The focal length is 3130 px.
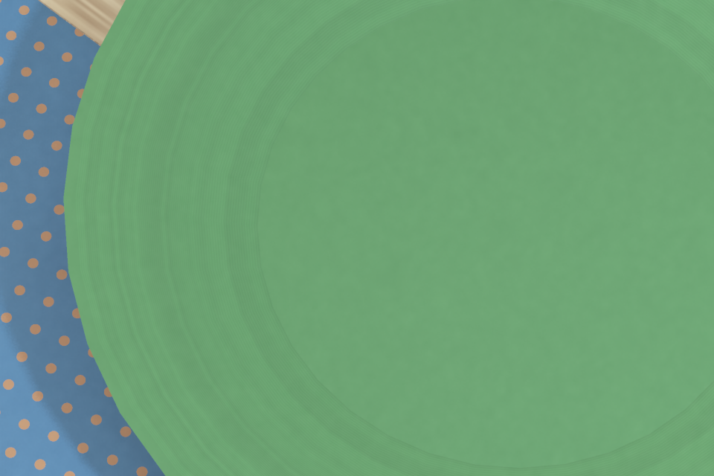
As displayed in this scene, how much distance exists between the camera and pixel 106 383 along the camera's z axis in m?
0.788

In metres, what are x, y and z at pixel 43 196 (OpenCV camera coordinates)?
(-0.083, -0.011, 0.833)

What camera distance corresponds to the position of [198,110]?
82.9 cm

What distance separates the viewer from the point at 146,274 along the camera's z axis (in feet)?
2.648

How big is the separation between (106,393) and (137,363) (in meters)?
0.023

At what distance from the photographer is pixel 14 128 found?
33.08 inches

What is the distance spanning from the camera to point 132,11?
82.7 cm

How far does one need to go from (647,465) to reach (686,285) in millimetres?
52

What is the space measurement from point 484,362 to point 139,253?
9.4cm

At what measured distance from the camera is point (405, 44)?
2.775 ft

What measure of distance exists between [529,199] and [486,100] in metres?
0.031

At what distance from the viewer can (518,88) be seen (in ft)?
2.761

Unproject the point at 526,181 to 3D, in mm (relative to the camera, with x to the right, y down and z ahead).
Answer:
(45, -15, 831)

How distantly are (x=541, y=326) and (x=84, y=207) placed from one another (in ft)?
0.402

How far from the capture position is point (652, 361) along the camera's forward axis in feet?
2.667

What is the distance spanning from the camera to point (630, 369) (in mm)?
812

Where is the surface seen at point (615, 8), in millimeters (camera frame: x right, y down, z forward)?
(70, -62, 850)

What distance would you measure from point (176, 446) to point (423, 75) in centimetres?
12.9
